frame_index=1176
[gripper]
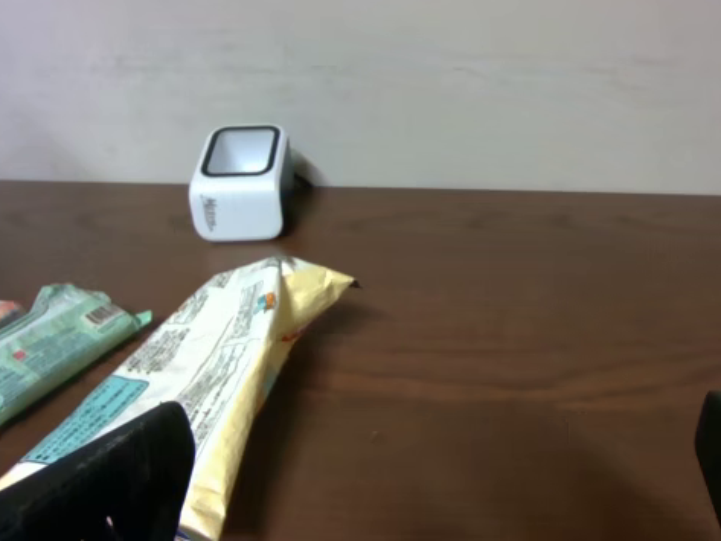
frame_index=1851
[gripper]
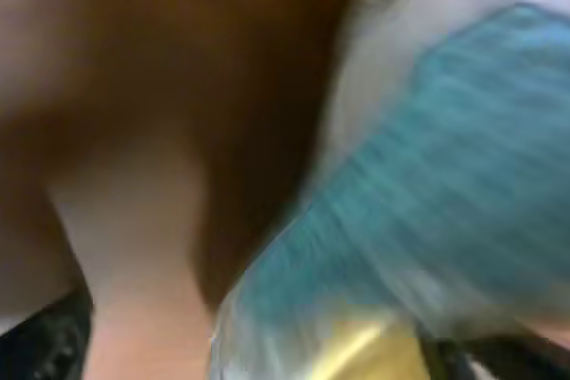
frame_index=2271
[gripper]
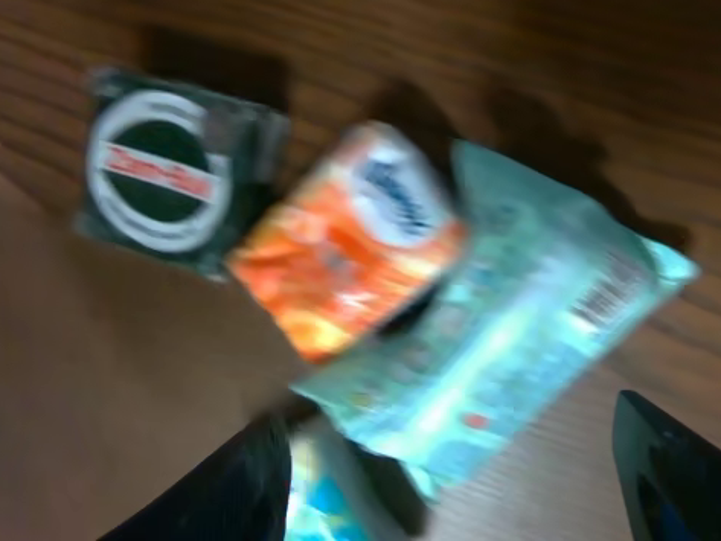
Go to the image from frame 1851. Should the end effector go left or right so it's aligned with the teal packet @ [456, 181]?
Right for the teal packet @ [456, 181].
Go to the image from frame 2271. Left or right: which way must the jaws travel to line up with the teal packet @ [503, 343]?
The teal packet @ [503, 343]? right.
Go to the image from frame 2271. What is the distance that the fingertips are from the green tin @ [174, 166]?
Looks like 5.3 inches.
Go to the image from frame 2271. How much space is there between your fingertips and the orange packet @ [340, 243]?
3.2 inches from the fingertips.
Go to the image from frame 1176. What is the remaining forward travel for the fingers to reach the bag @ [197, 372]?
It's 5.9 inches.
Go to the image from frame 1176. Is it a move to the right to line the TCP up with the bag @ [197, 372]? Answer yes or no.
No.
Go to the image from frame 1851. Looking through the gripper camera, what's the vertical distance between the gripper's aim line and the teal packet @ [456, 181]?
A correction of 1.6 inches up.
